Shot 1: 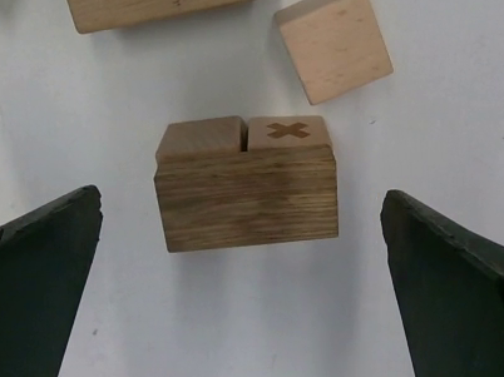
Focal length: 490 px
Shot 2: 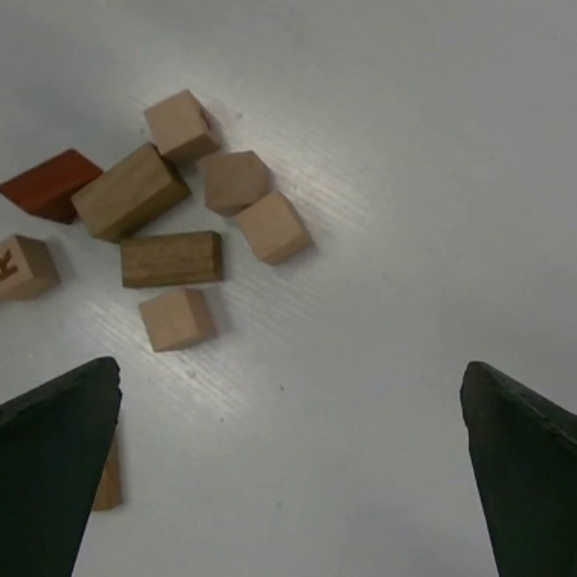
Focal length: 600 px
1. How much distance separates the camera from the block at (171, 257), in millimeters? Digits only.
358
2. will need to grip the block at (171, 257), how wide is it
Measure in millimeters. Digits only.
30
